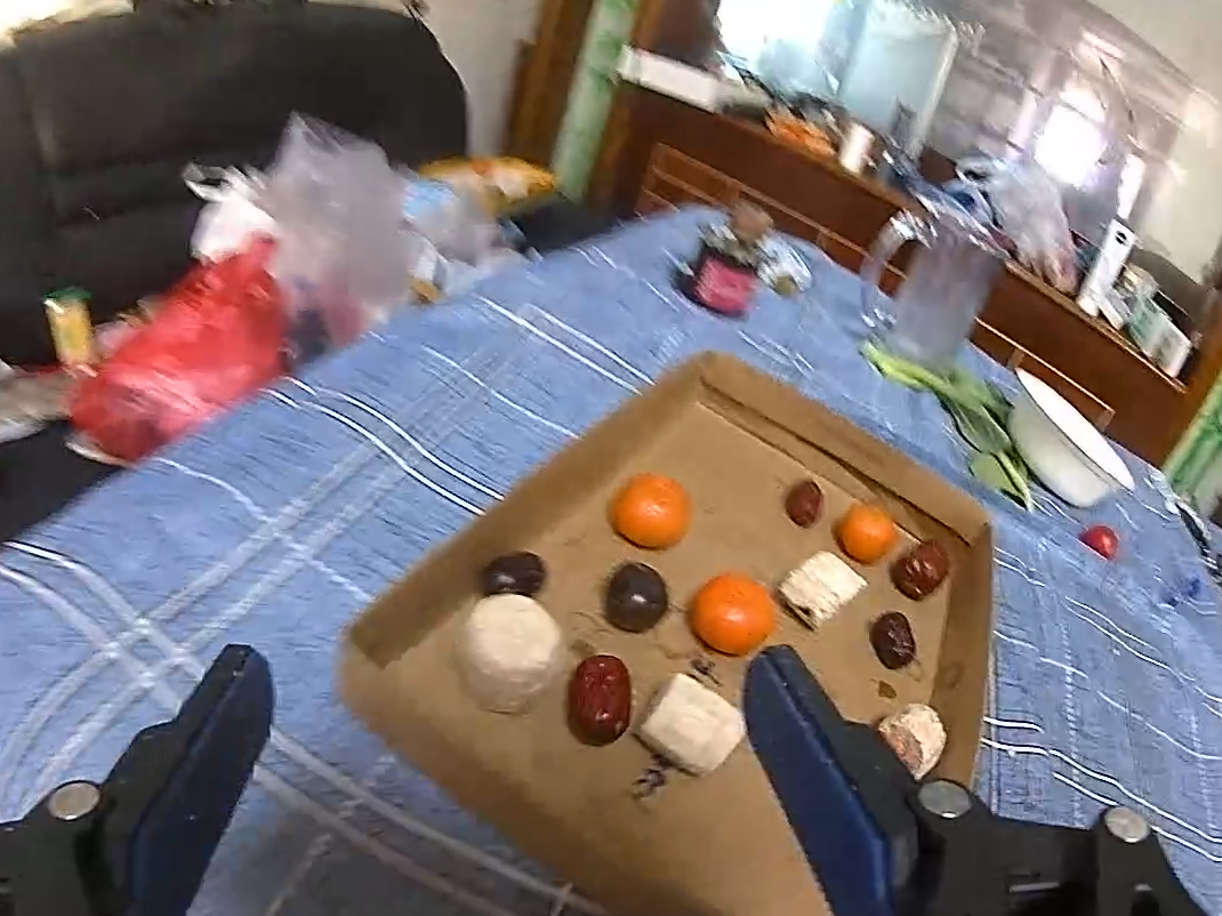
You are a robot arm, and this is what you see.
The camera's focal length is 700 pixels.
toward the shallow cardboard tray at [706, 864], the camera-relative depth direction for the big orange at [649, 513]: closer
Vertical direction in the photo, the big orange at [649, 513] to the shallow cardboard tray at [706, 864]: down.
